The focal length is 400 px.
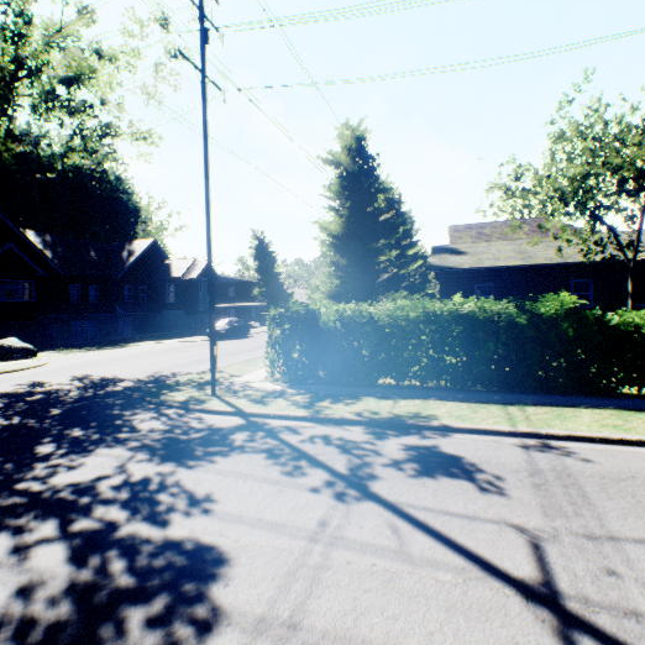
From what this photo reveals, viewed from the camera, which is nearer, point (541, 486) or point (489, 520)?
point (489, 520)

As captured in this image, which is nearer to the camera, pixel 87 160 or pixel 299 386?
pixel 299 386

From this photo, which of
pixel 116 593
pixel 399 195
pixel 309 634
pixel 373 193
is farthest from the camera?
pixel 399 195

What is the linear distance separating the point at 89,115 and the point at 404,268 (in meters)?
22.7

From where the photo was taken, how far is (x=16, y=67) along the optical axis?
58.3ft

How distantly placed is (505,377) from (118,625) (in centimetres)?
1000

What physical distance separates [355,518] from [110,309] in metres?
38.5

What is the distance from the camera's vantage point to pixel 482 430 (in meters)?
7.60

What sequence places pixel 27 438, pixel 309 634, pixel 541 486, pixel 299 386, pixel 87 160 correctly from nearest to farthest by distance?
1. pixel 309 634
2. pixel 541 486
3. pixel 27 438
4. pixel 299 386
5. pixel 87 160

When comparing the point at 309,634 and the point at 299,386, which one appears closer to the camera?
the point at 309,634

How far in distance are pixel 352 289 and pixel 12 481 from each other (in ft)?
46.0

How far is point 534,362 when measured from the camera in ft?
33.9

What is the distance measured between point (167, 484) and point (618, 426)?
7855 millimetres

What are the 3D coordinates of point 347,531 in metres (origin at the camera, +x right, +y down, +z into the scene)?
(0.27, 2.27, 4.37)

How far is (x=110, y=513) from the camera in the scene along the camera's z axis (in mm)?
4795

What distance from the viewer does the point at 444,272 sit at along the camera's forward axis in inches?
981

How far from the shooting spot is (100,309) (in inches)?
1412

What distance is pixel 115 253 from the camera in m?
40.7

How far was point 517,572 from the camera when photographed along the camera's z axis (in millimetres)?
3717

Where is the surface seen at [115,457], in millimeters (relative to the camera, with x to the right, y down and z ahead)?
(-3521, 2294, 6637)

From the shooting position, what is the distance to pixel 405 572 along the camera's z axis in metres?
3.72

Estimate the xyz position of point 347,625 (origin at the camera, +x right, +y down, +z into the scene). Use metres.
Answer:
(0.19, 2.32, 3.10)

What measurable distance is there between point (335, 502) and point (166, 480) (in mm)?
2537
